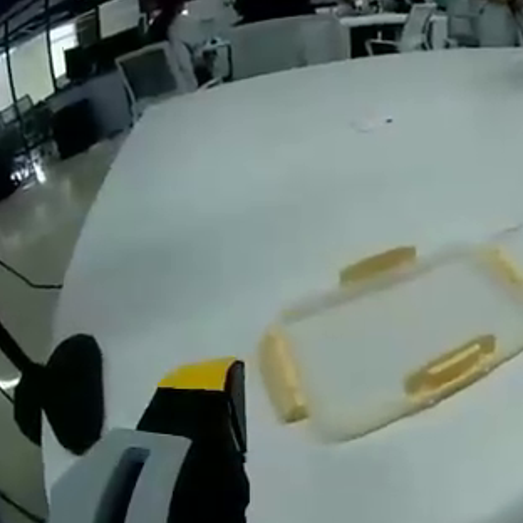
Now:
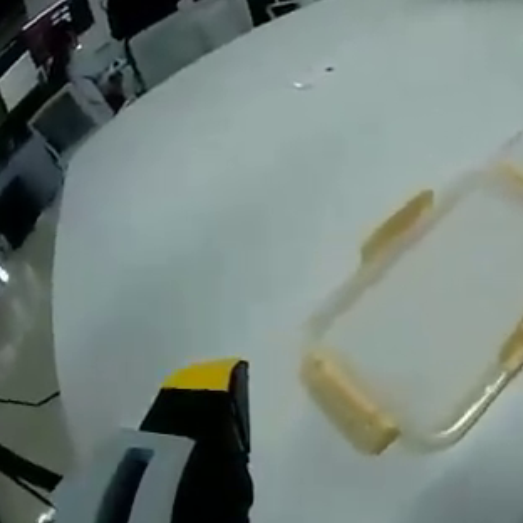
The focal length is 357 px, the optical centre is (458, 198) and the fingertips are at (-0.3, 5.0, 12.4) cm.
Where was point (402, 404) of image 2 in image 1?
[321, 397]
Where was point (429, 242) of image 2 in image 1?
[402, 290]
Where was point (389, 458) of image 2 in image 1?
[295, 431]
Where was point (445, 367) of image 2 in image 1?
[366, 383]
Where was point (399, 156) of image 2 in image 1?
[412, 213]
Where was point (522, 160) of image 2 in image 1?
[511, 248]
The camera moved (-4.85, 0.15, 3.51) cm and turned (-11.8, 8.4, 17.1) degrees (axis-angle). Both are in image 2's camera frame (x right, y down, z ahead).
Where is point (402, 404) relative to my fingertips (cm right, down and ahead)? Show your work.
Match in image 1: (321, 397)
Lens distortion: too large to triangulate
Estimated depth ~ 15.6 cm
Right of the camera ~ -2.8 cm
Down from the camera ~ 10.4 cm
From the fingertips = (right, down, depth) - fingertips = (-2.8, 10.4, 15.6) - (-0.3, 5.0, 12.4) = (-2.5, 5.4, 3.2) cm
Between the fingers? no
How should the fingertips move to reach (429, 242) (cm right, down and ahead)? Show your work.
Match in image 1: (402, 290)
Lens distortion: small
Without the rotation = (402, 290) rotated by (11.8, -8.4, -17.1) degrees = (369, 237)
Disparity in x = 369 - 429 = -60 px
Pixels from centre = 369 - 458 = -89 px
Depth = (focal length * move right - pixels from centre * move ahead) / disparity = (357 * (-4.85) - (-89) * 3.51) / (-60) = (-1731.45 - (-312.39)) / (-60) = -1419.06 / (-60) = 23.7 cm
Right of the camera = (x - centre x) * depth / focal length = (429 - 458) * 23.7 / 357 = -1.9 cm
Down from the camera = (y - centre y) * depth / focal length = (242 - 198) * 23.7 / 357 = 2.9 cm
From the fingertips = (right, down, depth) - fingertips = (-1.9, 2.9, 23.7) - (-0.3, 5.0, 12.4) = (-1.6, -2.1, 11.3) cm
Between the fingers? no
